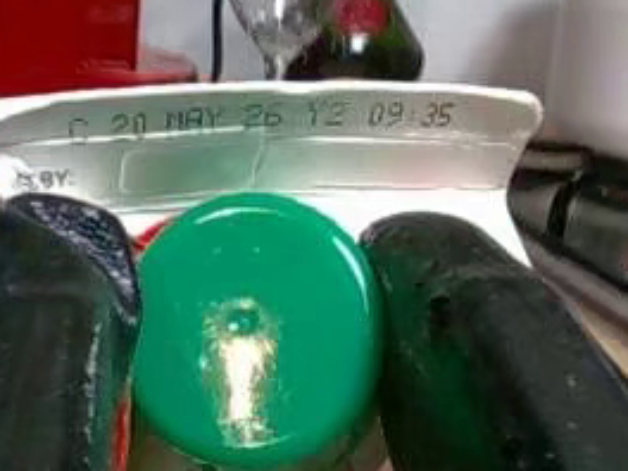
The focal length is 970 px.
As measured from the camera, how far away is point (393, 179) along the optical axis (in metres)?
0.122

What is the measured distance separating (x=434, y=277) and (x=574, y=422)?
0.023 meters

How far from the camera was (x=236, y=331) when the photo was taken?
0.303ft

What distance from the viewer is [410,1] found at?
0.725m

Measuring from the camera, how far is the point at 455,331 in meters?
0.080

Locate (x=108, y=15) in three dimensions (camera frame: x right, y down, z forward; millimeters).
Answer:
(-111, -119, 505)

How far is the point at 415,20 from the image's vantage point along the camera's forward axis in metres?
0.730

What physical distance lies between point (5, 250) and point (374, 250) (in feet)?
0.121

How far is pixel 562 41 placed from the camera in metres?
0.632

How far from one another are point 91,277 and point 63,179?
0.102 feet

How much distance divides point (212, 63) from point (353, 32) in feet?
0.358

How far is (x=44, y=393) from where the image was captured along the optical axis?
6.5cm

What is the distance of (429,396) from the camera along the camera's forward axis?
0.084 meters

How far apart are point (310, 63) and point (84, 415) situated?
22.60 inches

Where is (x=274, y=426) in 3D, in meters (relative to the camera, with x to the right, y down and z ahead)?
(-0.004, 0.018, 0.090)

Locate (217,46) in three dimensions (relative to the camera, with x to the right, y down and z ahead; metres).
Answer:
(-0.068, -0.132, 0.665)

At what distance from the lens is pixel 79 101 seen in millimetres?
107

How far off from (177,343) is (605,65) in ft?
1.780
